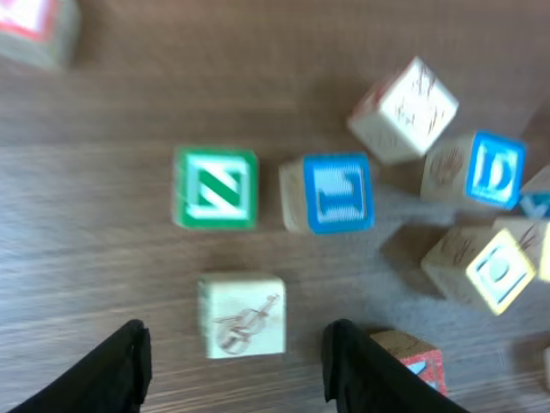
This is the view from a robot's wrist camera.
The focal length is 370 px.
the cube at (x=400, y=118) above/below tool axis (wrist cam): 1.4 inches up
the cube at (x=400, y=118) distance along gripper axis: 3.7 inches
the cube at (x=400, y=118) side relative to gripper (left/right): Right
